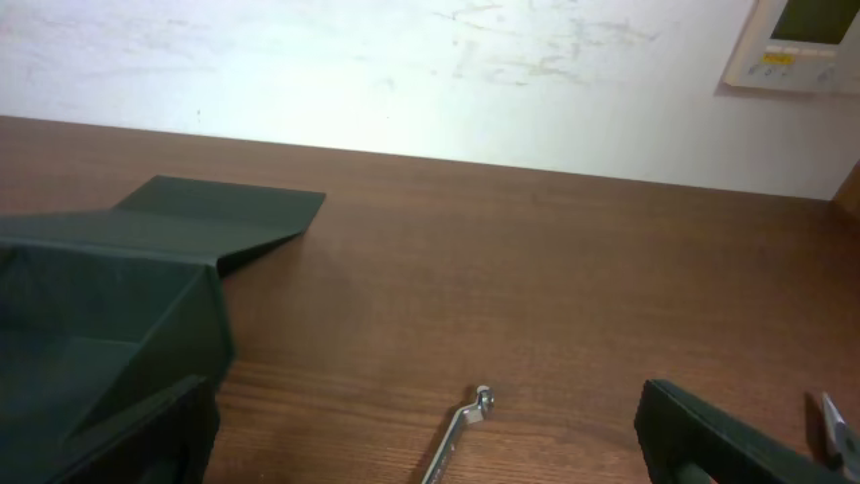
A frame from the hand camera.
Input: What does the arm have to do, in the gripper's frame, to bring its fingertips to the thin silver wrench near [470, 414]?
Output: 2.8 centimeters right / 14.5 centimeters down / 13.5 centimeters forward
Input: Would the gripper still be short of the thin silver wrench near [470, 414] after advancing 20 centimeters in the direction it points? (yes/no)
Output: No
